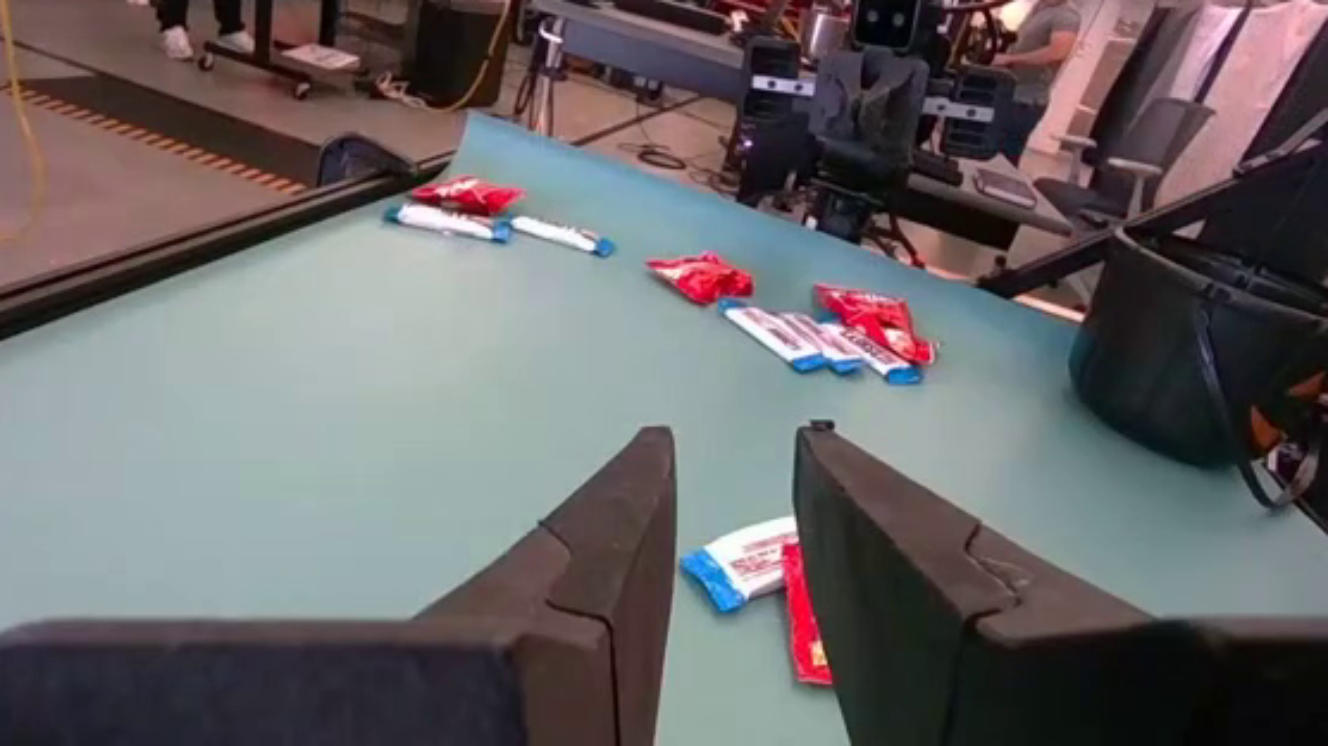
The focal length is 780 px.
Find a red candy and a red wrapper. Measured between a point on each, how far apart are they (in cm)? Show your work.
Red candy: pixel (869, 313), depth ≈ 63.0 cm
Red wrapper: pixel (473, 196), depth ≈ 65.6 cm
Gap in the image plane ≈ 34.4 cm
Depth gap = 65.6 − 63.0 = 2.6 cm
Straight-line distance = √(gap in the image plane² + depth gap²) = √(34.4² + 2.6²) = 34.5 cm
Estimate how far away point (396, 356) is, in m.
0.426
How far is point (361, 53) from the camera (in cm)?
439.5
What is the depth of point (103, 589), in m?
0.254
